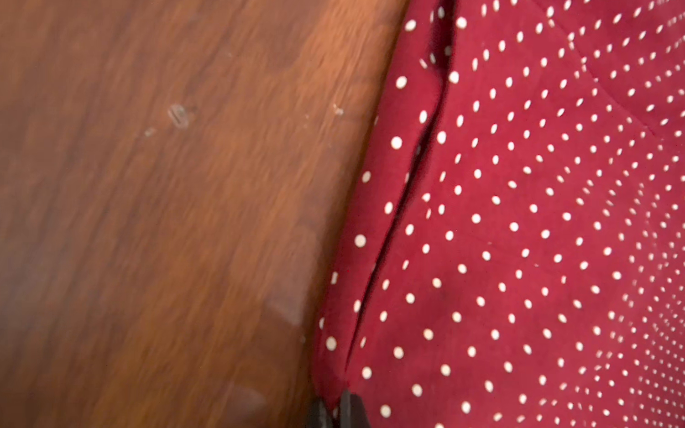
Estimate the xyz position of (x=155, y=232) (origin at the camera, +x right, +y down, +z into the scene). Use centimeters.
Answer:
(-4.6, 0.5, 7.5)

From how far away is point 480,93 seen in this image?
11.4cm

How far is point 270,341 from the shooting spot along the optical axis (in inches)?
3.48

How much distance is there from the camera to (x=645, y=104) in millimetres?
163

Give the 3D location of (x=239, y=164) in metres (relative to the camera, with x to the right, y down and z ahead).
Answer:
(-0.028, -0.012, 0.084)

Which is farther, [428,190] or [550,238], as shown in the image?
[550,238]

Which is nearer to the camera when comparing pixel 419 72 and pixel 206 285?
pixel 206 285

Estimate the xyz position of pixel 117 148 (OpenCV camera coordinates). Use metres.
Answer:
(-0.052, -0.014, 0.071)

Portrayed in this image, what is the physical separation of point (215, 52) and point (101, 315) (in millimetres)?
66

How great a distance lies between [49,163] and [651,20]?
0.799ft

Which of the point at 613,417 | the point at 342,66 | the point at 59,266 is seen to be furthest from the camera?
the point at 613,417

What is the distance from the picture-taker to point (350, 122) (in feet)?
0.33

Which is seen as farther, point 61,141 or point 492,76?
point 492,76

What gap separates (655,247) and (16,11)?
0.900 ft

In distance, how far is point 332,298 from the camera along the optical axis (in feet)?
0.30

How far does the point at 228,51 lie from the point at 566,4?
0.14 meters

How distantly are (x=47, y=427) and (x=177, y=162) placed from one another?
0.06m

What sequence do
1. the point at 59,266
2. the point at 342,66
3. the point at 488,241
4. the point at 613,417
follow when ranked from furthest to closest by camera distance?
the point at 613,417, the point at 488,241, the point at 342,66, the point at 59,266

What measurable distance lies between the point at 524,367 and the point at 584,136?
10.4 centimetres

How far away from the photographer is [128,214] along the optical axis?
0.236ft

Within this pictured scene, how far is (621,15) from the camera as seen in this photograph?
0.15 m

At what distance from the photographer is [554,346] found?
135mm

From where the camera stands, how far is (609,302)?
0.15 meters
